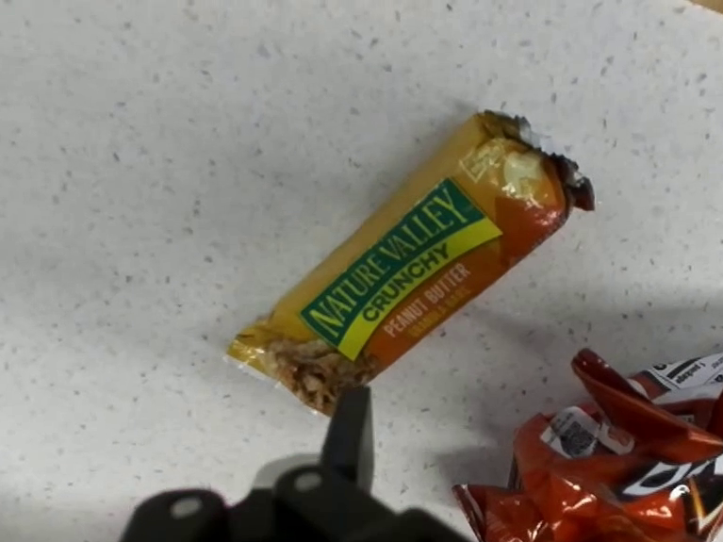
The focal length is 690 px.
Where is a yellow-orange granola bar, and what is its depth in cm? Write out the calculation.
Position in the image: (404, 263)
Edges: (272, 378), (545, 151)
Size in the image = √((545 - 272)² + (378 - 151)²) = 355 px
True size ≈ 11.7 cm
Distance = focal length · true size / size in the image = 690 · 11.7 / 355 = 22.7 cm
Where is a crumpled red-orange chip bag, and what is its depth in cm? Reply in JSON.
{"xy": [621, 471], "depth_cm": 21.8}
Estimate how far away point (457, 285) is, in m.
0.222
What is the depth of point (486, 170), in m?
0.206
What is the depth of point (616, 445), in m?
0.223
